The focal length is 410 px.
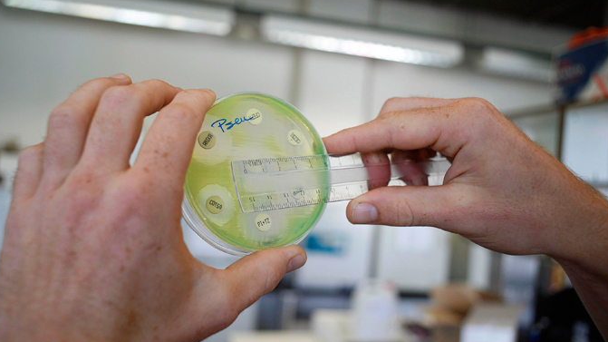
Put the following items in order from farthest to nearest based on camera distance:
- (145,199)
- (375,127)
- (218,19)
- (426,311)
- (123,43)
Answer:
(123,43) > (218,19) > (426,311) > (375,127) > (145,199)

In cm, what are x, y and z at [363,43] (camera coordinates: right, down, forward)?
(53, -114, 372)

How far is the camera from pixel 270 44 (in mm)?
4698

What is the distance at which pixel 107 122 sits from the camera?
1.73 ft

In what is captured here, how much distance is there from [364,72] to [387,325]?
3.15m

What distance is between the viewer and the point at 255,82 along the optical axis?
464 centimetres

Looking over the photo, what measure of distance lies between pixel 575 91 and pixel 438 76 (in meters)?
3.37

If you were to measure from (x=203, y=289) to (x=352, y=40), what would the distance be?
340 cm

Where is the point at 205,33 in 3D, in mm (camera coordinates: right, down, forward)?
(-1045, -1456, 4382)

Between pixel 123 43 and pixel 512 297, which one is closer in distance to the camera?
pixel 512 297

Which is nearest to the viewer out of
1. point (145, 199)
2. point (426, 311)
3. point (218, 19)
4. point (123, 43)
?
point (145, 199)

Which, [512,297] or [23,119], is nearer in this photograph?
[512,297]

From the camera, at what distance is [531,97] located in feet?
18.3

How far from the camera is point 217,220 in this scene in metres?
0.72

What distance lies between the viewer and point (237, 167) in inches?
28.9

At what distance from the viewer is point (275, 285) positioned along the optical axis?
64 centimetres

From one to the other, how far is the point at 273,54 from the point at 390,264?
283 cm

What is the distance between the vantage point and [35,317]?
1.61ft

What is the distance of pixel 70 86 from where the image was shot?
13.3 ft

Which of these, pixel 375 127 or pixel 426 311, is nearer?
pixel 375 127

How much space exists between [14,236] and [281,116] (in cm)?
47

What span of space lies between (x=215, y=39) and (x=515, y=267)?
11.7 ft

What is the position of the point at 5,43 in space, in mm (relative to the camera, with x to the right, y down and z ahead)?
(-2813, -1197, 3898)
